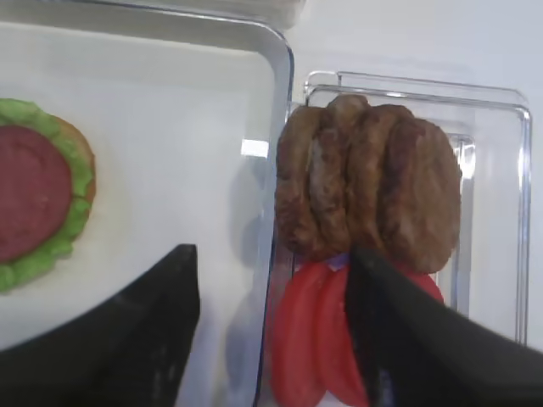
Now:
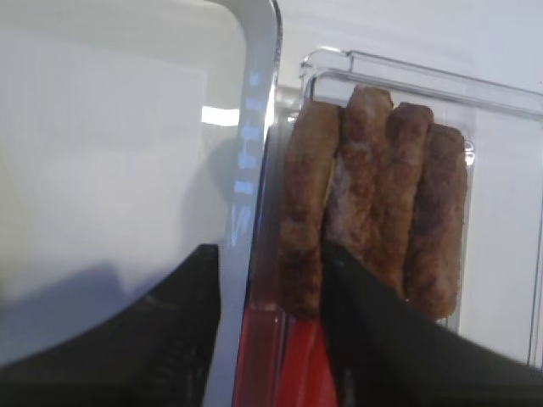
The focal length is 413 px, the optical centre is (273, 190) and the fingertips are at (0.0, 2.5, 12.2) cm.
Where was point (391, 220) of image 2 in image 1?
[360, 182]
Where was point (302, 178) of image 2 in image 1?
[287, 152]
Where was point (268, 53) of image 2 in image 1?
[284, 82]
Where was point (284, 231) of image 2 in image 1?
[278, 187]
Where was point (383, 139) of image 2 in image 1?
[352, 127]
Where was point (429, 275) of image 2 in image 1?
[394, 222]
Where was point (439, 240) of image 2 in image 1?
[399, 196]
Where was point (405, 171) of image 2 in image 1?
[367, 147]
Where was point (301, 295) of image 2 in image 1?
[292, 230]
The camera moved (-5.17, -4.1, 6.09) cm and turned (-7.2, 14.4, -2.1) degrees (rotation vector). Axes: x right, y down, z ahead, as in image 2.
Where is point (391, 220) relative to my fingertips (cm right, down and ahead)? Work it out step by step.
Match in image 1: (360, 182)
Lens distortion: small
Without the rotation = (360, 182) rotated by (7.2, -14.4, 2.1) degrees = (256, 131)
Disparity in x = 256 - 391 = -135 px
Pixels from centre = 256 - 273 = -17 px
Depth = (focal length · move right - pixels from centre · move ahead) / disparity = (413 · (-5.17) - (-17) · 6.09) / (-135) = (-2135.21 - (-103.53)) / (-135) = -2031.68 / (-135) = 15.0 cm
Right of the camera = (x - centre x) · depth / focal length = (391 - 273) · 15.0 / 413 = 4.3 cm
Down from the camera = (y - centre y) · depth / focal length = (220 - 190) · 15.0 / 413 = 1.1 cm
From the fingertips = (right, down, depth) - fingertips = (4.3, 1.1, 15.0) - (0.0, 2.5, 12.2) = (4.3, -1.4, 2.8) cm
Between the fingers? no
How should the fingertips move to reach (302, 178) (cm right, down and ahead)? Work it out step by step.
Match in image 1: (287, 152)
Lens distortion: small
Without the rotation = (287, 152) rotated by (7.2, -14.4, 2.1) degrees = (183, 96)
Disparity in x = 183 - 302 = -119 px
Pixels from centre = 183 - 273 = -90 px
Depth = (focal length · move right - pixels from centre · move ahead) / disparity = (413 · (-5.17) - (-90) · 6.09) / (-119) = (-2135.21 - (-548.1)) / (-119) = -1587.11 / (-119) = 13.3 cm
Right of the camera = (x - centre x) · depth / focal length = (302 - 273) · 13.3 / 413 = 0.9 cm
Down from the camera = (y - centre y) · depth / focal length = (178 - 190) · 13.3 / 413 = -0.4 cm
From the fingertips = (right, down, depth) - fingertips = (0.9, -0.4, 13.3) - (0.0, 2.5, 12.2) = (0.9, -2.9, 1.1) cm
Between the fingers? no
